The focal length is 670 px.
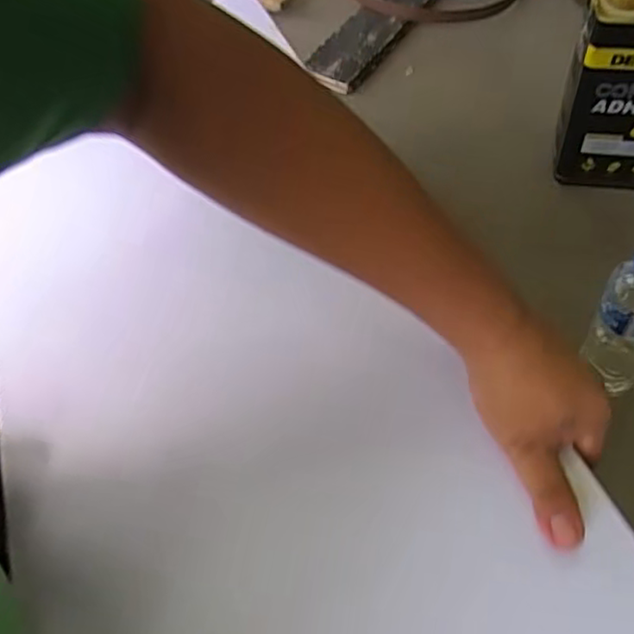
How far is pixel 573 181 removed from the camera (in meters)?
0.81

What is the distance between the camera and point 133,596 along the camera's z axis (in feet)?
1.42

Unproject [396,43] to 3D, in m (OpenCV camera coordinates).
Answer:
(0.123, -0.424, 0.995)

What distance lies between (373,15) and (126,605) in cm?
92.6

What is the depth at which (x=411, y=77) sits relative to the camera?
0.98 meters

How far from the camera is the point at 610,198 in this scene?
816mm

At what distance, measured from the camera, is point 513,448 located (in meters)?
0.37

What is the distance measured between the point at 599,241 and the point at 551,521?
0.57m

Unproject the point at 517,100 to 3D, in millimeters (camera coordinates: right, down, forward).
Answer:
(259, -280, 820)

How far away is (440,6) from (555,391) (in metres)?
0.90

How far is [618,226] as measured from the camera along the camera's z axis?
81.7 centimetres

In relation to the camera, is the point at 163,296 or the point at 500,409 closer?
the point at 500,409

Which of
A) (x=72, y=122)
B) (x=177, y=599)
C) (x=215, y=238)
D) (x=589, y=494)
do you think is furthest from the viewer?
(x=215, y=238)

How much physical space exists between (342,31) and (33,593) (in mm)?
881

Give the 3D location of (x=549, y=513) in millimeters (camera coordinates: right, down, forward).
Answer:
(127, 107, 362)

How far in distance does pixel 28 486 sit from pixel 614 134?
27.00 inches

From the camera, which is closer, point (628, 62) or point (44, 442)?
point (44, 442)

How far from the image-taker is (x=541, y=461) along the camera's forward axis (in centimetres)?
36.7

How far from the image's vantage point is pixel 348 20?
1067 millimetres

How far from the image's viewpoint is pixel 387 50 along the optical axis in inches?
39.37

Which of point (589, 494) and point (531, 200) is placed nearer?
point (589, 494)

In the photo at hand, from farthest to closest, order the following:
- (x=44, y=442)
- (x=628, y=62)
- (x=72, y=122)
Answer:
(x=628, y=62), (x=44, y=442), (x=72, y=122)

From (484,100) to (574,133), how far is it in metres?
0.16
